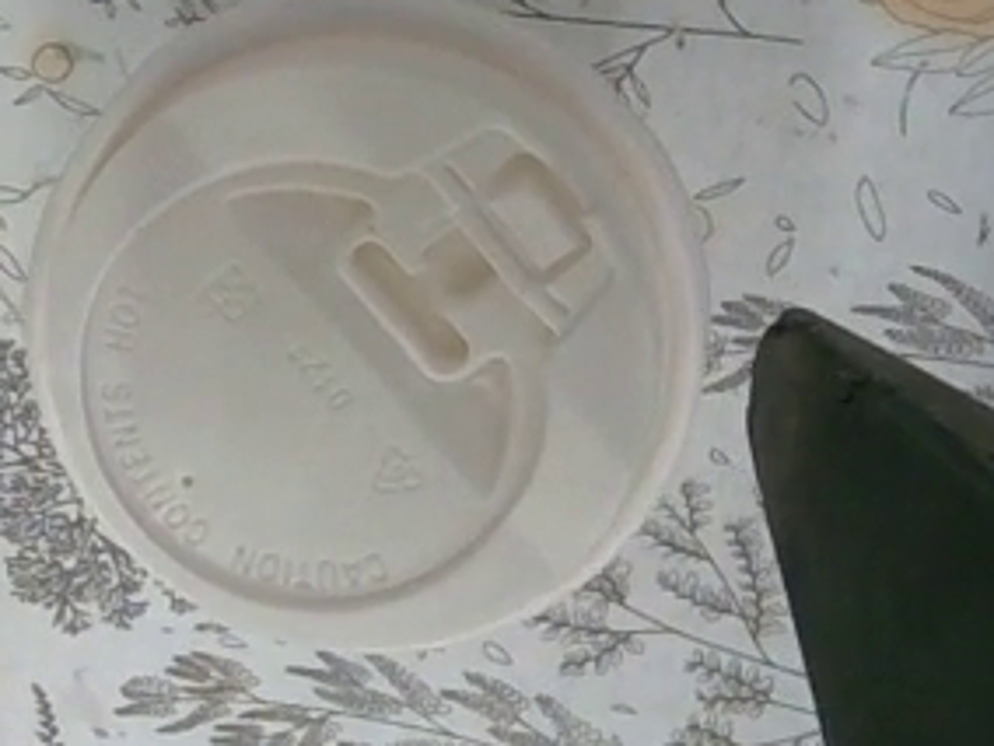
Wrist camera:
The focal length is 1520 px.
Do you know how wide the smooth snap-on lid at (365, 267) is? Tell me briefly.
Answer: My estimate is 8.5 cm.
From the camera, how far is the smooth snap-on lid at (365, 267)? Tell me briefly.
Answer: The camera is 18.9 cm from the smooth snap-on lid at (365, 267).
